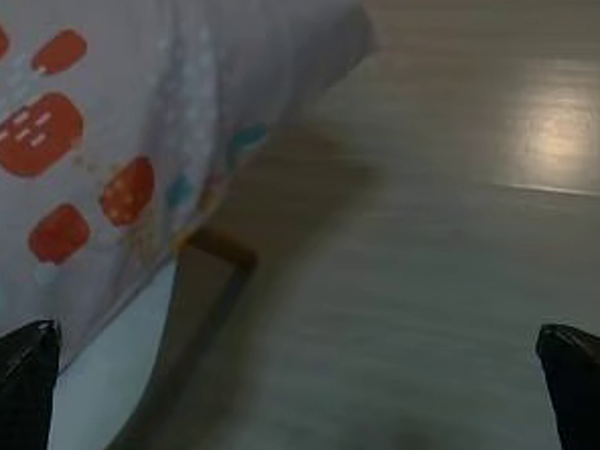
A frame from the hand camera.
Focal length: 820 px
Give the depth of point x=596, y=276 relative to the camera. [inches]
33.8 inches

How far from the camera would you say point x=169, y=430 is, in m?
0.874 metres

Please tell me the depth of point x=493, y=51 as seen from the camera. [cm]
103.2 centimetres

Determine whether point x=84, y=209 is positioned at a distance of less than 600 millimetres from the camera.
yes

